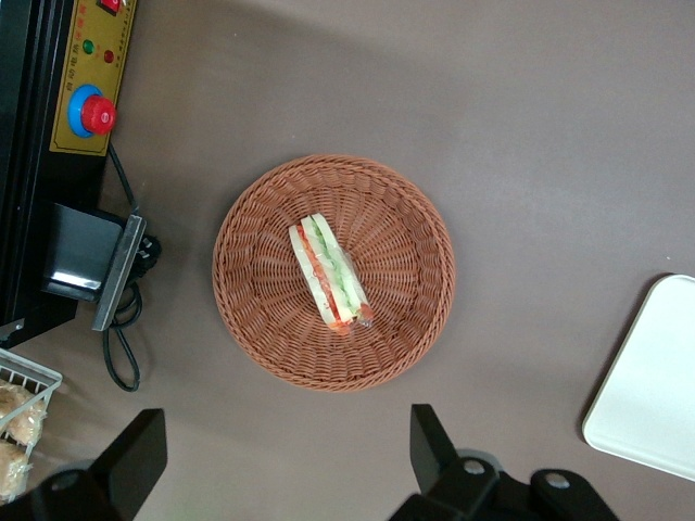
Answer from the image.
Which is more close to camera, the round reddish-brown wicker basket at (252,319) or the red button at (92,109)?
The red button.
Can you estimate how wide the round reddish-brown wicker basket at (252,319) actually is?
29.2 cm.
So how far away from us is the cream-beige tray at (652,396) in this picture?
57.8 cm.
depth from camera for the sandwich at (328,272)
47.0 cm.
